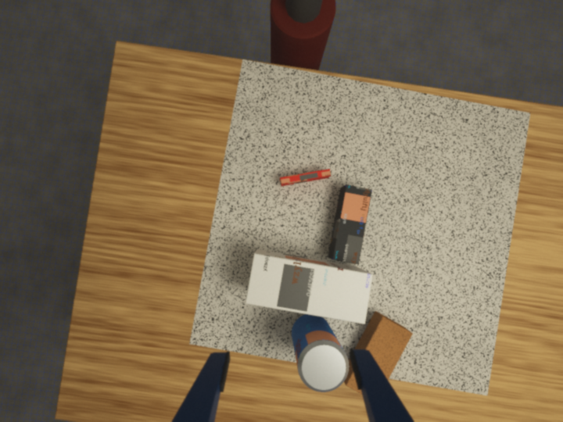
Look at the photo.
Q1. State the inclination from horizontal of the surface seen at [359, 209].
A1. About 0 deg

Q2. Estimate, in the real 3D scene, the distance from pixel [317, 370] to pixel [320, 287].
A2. About 8.8 cm

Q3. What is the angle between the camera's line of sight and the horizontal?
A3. About 87 deg

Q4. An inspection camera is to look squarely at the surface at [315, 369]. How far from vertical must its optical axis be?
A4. About 0 deg

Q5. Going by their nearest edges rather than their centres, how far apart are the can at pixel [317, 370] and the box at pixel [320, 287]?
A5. About 1.5 cm

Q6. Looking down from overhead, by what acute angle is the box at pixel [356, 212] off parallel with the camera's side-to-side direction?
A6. About 79 deg

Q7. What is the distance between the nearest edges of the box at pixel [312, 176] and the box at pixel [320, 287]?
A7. About 9.0 cm

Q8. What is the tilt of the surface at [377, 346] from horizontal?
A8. About 0 deg

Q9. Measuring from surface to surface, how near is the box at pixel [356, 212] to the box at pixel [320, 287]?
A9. About 0.5 cm

